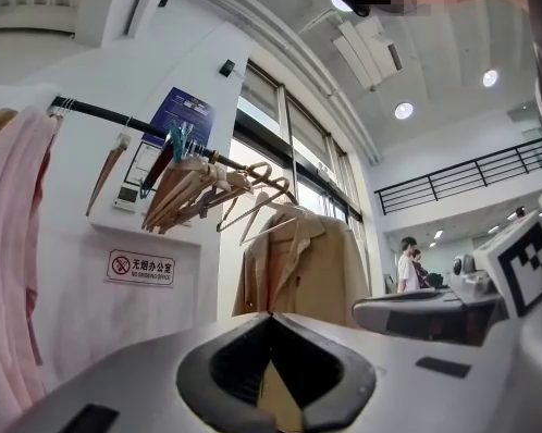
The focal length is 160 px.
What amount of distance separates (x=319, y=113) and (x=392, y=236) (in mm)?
3695

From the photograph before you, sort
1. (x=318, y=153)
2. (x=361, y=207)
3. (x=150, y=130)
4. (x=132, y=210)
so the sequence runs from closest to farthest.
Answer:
(x=150, y=130) < (x=132, y=210) < (x=318, y=153) < (x=361, y=207)

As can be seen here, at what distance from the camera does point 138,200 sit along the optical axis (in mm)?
517

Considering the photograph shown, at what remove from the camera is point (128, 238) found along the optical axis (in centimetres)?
48.5

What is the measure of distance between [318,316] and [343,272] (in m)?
0.14

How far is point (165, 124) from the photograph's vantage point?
0.67 m

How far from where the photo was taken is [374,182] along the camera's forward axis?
14.701ft

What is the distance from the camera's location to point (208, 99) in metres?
0.92

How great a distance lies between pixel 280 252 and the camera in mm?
582

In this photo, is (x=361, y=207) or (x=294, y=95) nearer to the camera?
(x=294, y=95)

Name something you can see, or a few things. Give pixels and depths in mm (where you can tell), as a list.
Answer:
- rail (107, 119)
- no-smoking sign (140, 269): 492 mm

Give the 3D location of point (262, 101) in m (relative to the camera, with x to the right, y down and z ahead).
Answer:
(-0.129, -1.910, 2.460)

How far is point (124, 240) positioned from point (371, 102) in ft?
19.53

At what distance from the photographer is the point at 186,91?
31.97 inches

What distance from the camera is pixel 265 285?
1.647 ft

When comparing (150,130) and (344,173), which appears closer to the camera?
(150,130)

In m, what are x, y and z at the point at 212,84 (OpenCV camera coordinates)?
(-0.411, -0.966, 0.992)

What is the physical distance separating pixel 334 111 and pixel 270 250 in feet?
13.24
